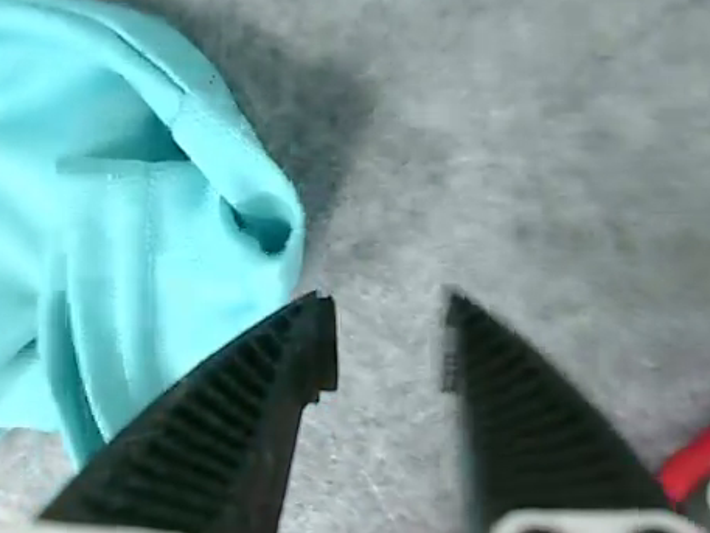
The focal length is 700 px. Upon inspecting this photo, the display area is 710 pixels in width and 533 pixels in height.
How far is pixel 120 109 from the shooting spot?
0.15 m

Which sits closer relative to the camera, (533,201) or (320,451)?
(533,201)

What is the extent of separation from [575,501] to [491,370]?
27 millimetres

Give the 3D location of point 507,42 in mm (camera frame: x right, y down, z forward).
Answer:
(30, -44, 137)

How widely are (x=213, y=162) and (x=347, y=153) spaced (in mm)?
30

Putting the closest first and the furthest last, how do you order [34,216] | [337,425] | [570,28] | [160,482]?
[160,482] → [570,28] → [34,216] → [337,425]

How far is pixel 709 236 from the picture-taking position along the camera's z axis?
15.9cm

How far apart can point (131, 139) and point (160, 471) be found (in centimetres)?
8.2

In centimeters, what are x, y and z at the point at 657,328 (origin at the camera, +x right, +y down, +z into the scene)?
(7.6, 1.5, 17.5)

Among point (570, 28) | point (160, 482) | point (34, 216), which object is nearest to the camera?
point (160, 482)

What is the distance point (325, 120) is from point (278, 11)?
0.03 metres

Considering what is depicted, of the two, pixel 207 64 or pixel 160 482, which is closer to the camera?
pixel 160 482

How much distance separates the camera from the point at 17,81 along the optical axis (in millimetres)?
144

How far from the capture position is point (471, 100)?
0.476 ft

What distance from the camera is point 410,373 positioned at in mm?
194

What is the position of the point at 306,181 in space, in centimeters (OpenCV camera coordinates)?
(-1.1, -2.0, 16.2)

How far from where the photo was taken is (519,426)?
0.10 m

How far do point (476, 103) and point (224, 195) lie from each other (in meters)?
0.06

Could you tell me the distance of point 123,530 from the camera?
82 mm

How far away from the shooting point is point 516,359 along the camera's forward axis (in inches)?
4.42

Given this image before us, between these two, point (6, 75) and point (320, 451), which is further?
point (320, 451)

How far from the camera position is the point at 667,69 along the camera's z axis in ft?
0.45

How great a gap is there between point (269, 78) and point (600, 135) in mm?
71
